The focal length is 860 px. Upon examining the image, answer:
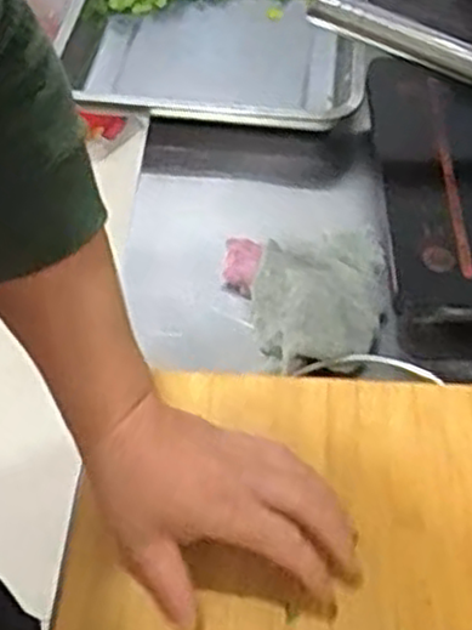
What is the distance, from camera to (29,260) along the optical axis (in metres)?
0.434

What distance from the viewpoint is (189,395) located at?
23.47 inches

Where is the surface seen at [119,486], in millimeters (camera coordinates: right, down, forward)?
(-64, 93, 485)

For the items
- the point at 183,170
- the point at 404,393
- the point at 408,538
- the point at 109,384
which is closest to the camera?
the point at 109,384

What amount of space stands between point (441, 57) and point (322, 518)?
364mm

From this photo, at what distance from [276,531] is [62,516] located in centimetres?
84.0

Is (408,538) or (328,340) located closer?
(408,538)

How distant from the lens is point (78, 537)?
0.532 m

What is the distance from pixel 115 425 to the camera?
483 mm

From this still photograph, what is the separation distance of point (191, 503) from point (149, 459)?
3.3 centimetres

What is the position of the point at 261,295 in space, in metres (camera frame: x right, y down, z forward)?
(0.020, -0.016, 0.666)

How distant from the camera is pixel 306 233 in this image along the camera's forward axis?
30.81 inches

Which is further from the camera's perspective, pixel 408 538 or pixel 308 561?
pixel 408 538

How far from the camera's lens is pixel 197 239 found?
80.0 centimetres

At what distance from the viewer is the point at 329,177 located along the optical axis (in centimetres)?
78.2

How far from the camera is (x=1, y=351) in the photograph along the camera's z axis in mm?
1286

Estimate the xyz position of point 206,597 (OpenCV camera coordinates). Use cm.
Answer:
(-1.6, 16.2, 51.3)

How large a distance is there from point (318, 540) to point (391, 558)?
58mm

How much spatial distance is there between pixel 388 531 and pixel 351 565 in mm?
44

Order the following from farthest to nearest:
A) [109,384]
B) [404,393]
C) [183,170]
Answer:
1. [183,170]
2. [404,393]
3. [109,384]

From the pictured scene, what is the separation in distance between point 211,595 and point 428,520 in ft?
0.461

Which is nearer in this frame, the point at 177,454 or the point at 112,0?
the point at 177,454

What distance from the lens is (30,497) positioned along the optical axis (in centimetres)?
127.7
